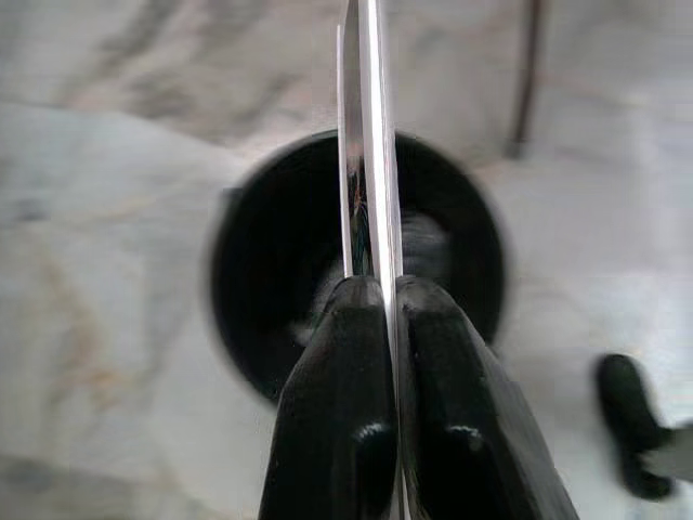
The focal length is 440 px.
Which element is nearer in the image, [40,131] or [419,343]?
[419,343]

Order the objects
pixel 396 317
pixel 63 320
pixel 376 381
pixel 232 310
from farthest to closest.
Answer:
pixel 63 320 > pixel 232 310 > pixel 396 317 > pixel 376 381

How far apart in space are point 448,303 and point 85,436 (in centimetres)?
89.1

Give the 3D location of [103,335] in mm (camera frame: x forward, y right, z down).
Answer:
(778, -441, 134)

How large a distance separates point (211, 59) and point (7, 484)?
2.778ft

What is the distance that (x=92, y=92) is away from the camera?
32.65 inches

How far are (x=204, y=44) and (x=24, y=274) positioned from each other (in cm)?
54.2

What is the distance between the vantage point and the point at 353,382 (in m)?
0.06

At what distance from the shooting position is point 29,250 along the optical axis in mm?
805

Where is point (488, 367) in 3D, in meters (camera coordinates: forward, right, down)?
(0.064, 0.020, 0.016)

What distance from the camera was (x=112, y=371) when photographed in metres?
0.77

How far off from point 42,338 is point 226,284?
59.3 centimetres

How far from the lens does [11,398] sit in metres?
0.78

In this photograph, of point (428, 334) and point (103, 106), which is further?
point (103, 106)

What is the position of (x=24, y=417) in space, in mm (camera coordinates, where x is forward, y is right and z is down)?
(777, -582, 281)

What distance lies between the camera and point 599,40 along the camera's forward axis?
0.81 m

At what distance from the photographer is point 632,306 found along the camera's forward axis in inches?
26.12

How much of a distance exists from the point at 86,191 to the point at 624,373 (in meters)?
0.95

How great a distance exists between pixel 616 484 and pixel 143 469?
734 millimetres

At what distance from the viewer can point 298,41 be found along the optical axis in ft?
2.67

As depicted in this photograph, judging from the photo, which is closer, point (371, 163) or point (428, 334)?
point (428, 334)

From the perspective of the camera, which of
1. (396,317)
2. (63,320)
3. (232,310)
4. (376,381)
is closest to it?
(376,381)

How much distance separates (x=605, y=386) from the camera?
0.63 meters
